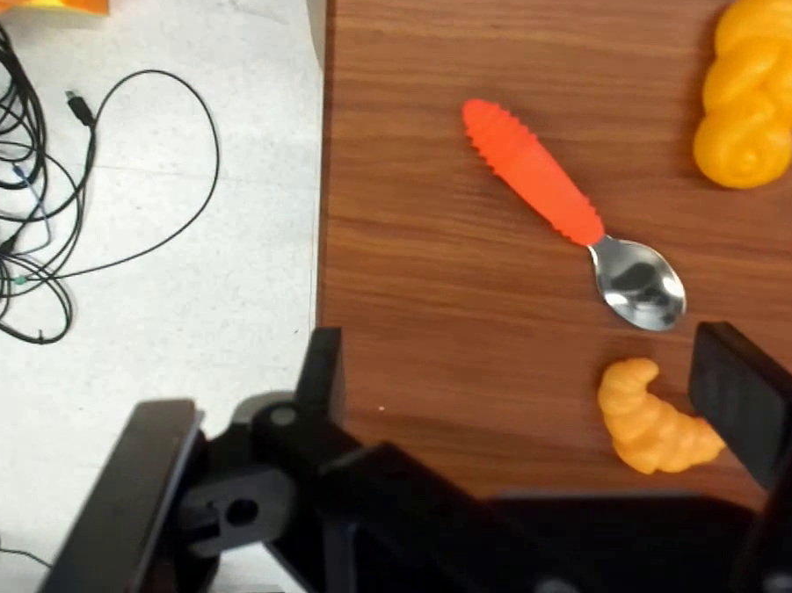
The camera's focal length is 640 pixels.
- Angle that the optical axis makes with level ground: 71°
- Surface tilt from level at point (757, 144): 7°
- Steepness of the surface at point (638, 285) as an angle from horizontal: 9°
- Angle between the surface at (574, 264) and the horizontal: 0°
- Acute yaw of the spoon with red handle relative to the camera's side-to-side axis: 42°
